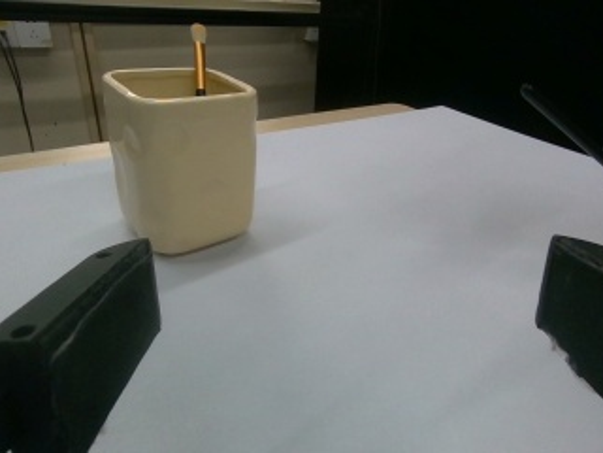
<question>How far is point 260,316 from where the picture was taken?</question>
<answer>24.7 centimeters.</answer>
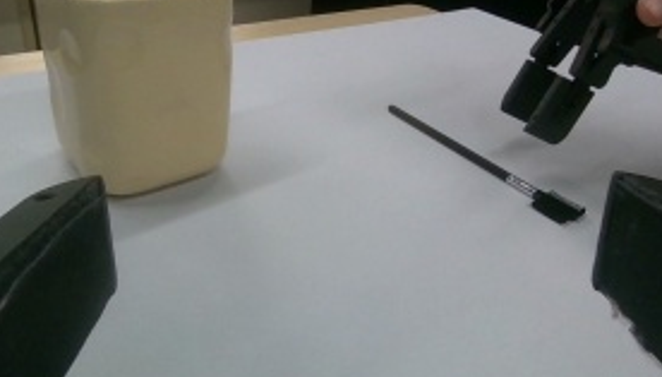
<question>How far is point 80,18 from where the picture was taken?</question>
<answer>21.6 centimeters.</answer>
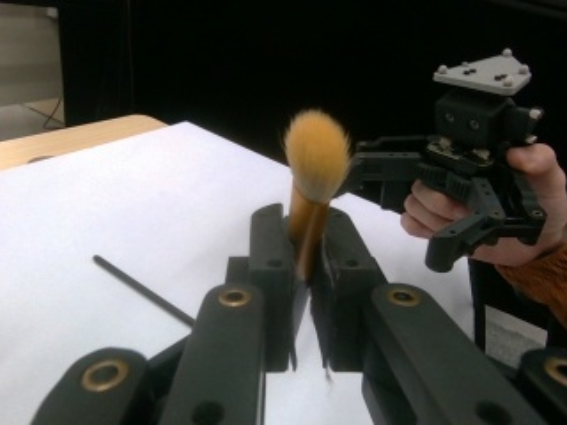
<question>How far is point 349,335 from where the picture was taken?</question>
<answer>8.0 centimeters.</answer>
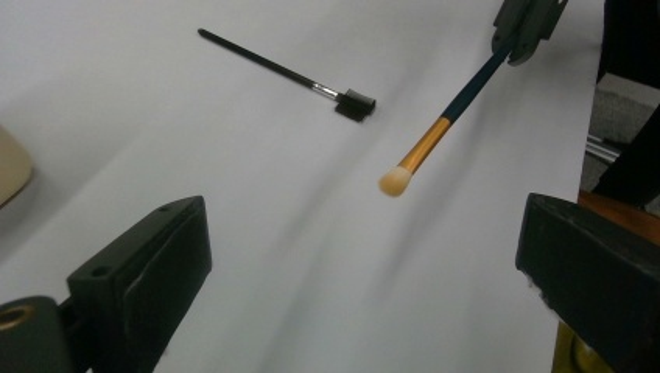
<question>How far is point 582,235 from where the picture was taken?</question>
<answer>7.0 centimeters.</answer>
